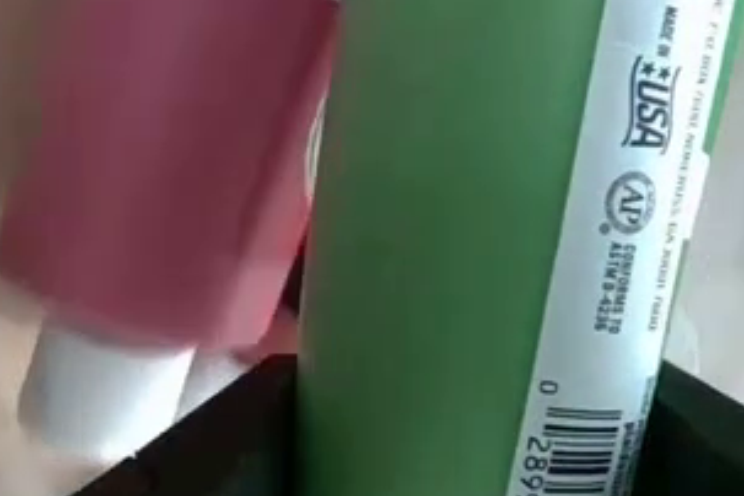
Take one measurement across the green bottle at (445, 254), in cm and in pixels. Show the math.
Actual size ≈ 3.9 cm
Edge pixels: (312, 235), (674, 287)
Apparent size = √((674 - 312)² + (287 - 235)²) = 366 px
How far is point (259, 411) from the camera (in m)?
0.09
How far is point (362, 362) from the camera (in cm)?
8.4
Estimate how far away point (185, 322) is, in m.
0.13
